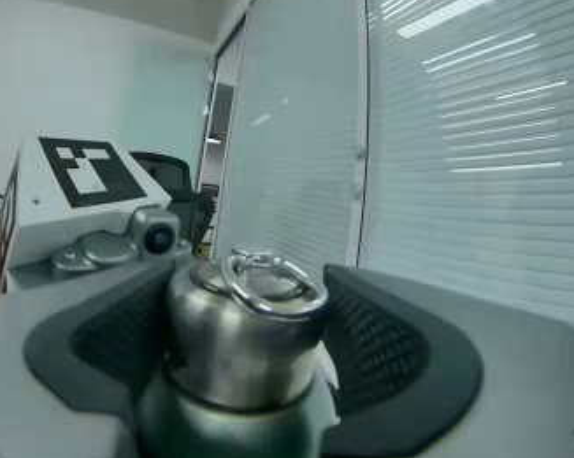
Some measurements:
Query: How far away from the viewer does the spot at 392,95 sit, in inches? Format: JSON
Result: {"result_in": 21.7}
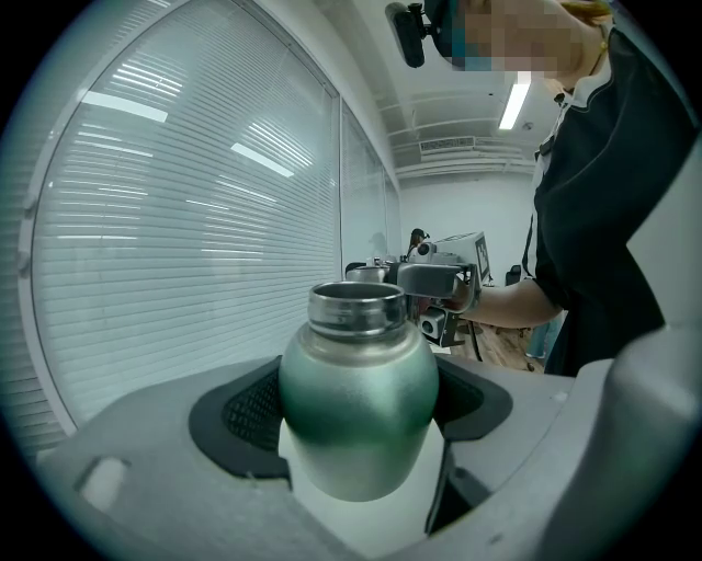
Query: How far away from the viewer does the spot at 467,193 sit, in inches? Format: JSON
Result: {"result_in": 103.5}
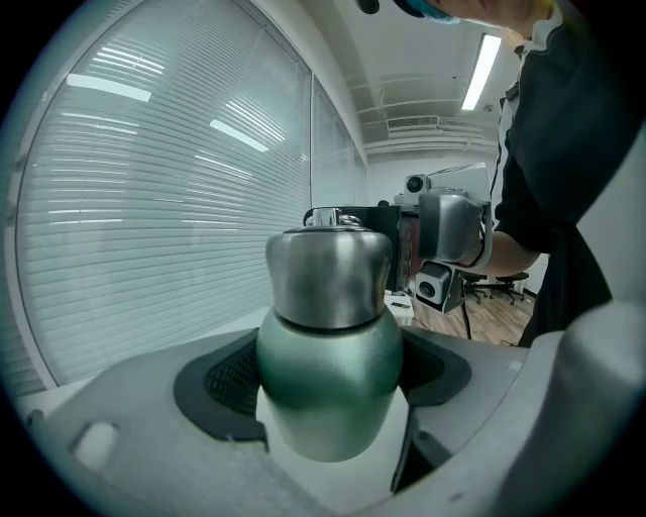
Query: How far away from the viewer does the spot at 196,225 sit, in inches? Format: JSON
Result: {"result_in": 13.8}
